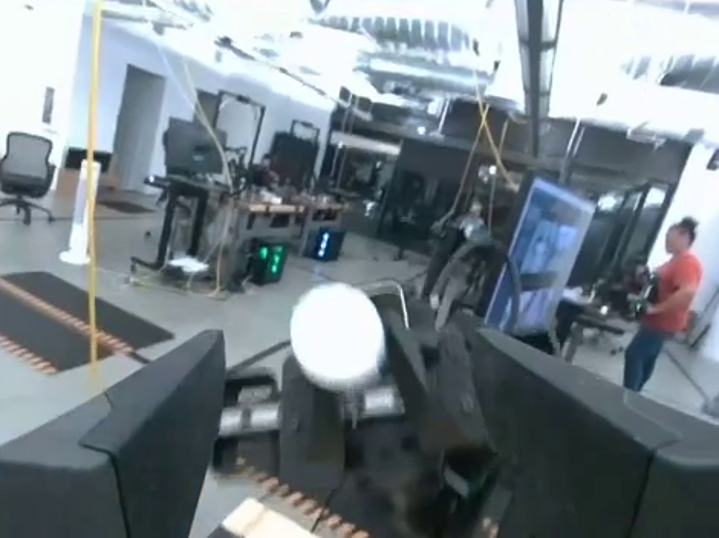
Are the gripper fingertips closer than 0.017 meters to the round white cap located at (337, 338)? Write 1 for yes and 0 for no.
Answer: 0
